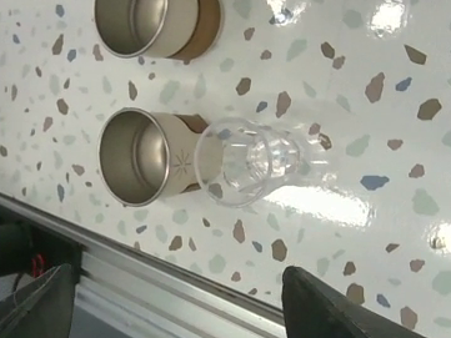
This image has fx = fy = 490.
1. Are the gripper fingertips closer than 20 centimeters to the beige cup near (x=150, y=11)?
No
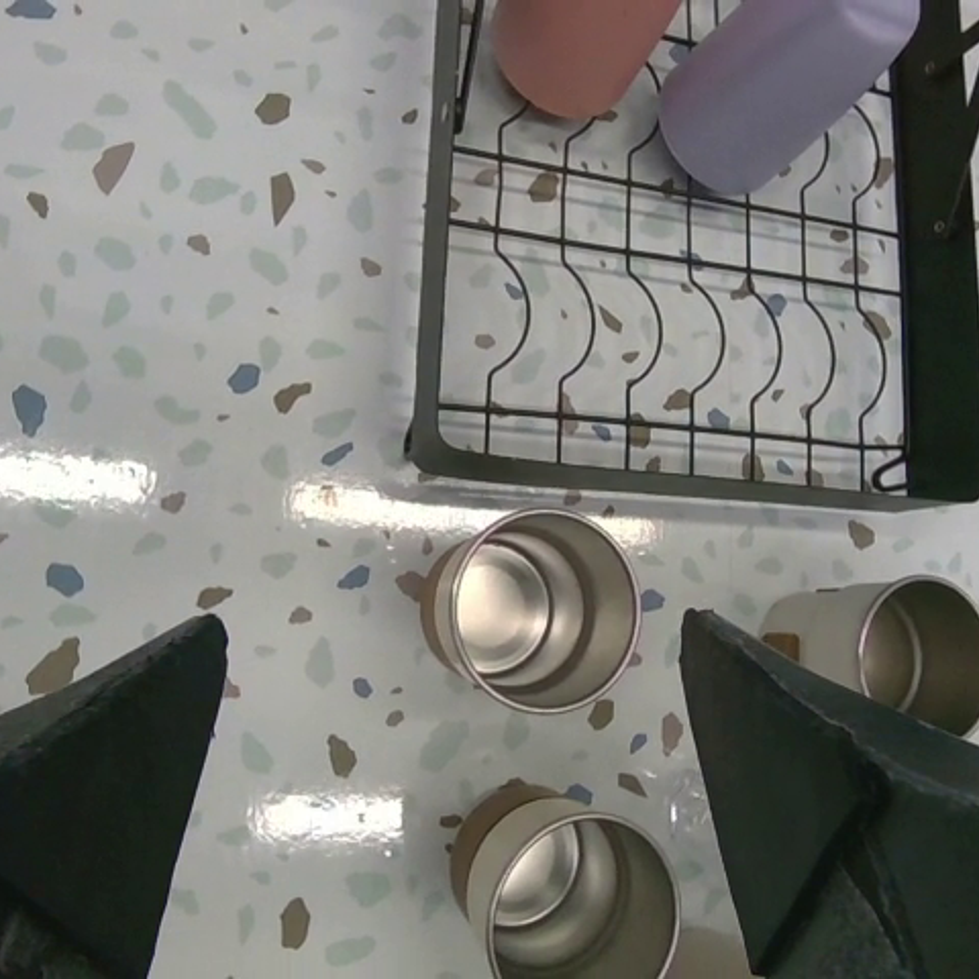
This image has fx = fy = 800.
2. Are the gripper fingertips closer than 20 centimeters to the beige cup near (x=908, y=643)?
No
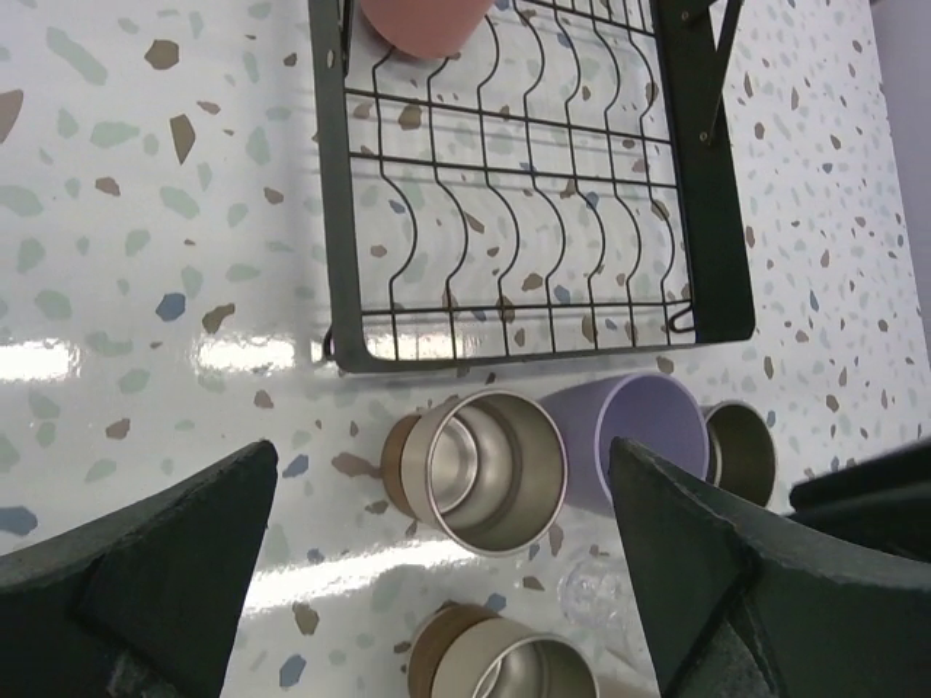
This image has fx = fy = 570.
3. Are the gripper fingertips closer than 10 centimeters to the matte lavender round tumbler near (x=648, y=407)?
No
